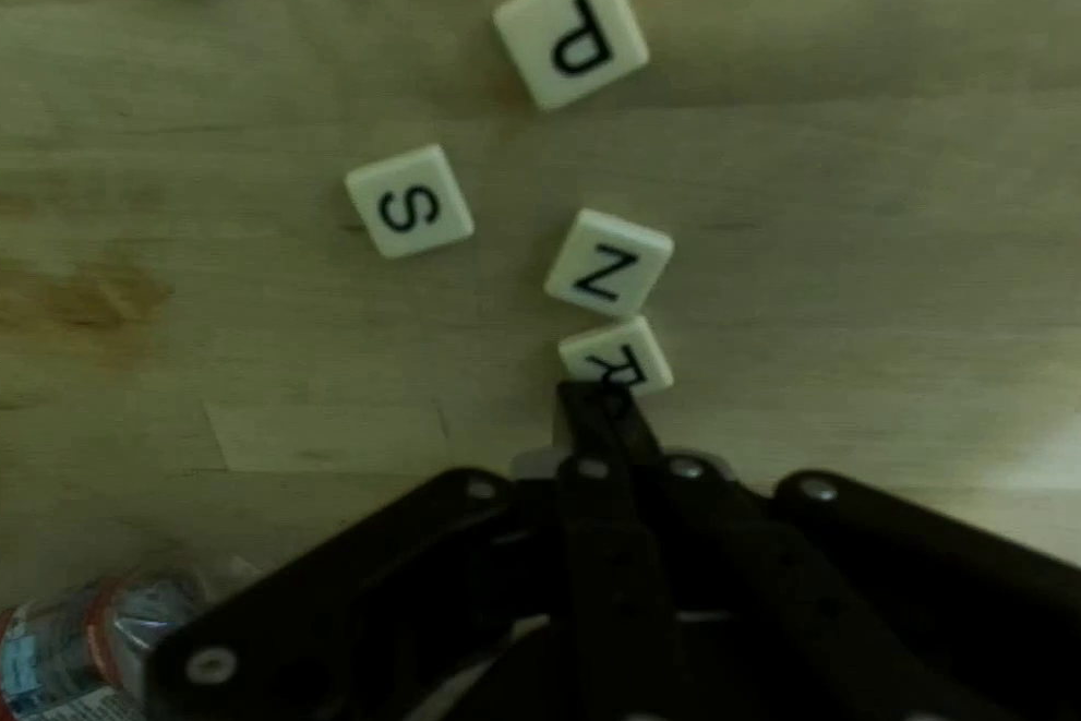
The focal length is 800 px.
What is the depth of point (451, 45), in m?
0.131
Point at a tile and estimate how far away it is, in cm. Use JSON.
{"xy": [571, 33], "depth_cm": 12.4}
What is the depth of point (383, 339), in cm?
17.4
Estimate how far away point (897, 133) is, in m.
0.132
